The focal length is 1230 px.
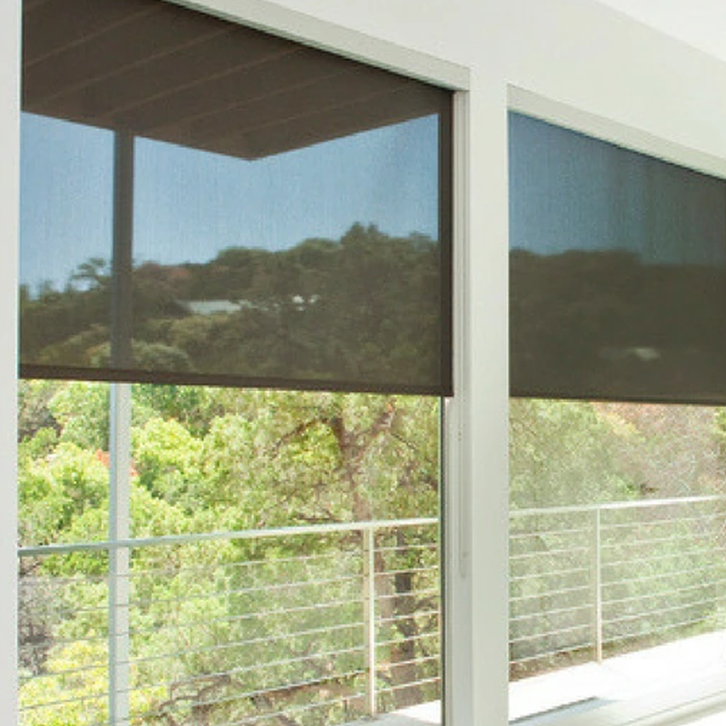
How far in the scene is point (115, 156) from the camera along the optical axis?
3.35 meters

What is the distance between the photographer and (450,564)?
4.21 meters

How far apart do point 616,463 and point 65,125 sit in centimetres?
386

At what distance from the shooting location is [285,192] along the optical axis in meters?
3.73

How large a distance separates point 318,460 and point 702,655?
8.33ft

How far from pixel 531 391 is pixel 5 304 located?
7.95ft

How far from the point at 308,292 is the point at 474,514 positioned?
3.31 feet

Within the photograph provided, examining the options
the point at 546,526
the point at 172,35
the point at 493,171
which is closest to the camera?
the point at 172,35

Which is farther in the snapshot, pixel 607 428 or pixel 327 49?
pixel 607 428

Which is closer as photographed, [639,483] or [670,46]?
[670,46]

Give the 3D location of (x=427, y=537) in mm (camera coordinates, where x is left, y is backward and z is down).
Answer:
(-362, -6885, 982)

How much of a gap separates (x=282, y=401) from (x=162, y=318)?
417 cm

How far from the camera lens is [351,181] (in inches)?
155

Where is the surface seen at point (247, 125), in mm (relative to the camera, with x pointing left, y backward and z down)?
(339, -3660, -697)

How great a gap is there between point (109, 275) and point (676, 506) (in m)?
3.93

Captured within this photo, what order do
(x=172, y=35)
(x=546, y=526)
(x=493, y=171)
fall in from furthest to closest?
1. (x=546, y=526)
2. (x=493, y=171)
3. (x=172, y=35)

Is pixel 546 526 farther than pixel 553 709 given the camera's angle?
Yes

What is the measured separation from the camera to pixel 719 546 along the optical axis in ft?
20.4

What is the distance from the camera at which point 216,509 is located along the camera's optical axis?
7927 mm

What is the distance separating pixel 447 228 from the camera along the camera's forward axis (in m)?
4.23

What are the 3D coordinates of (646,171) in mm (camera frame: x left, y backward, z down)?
(-1203, -5183, -814)

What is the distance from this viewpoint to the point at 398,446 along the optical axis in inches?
284

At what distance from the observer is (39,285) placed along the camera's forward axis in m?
3.16
